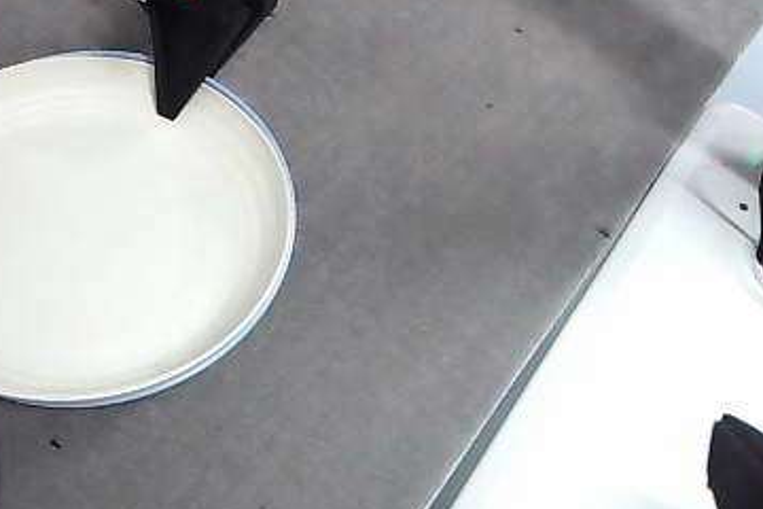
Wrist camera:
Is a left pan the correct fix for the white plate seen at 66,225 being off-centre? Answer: Yes
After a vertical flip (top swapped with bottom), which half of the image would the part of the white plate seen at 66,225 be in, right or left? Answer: Left
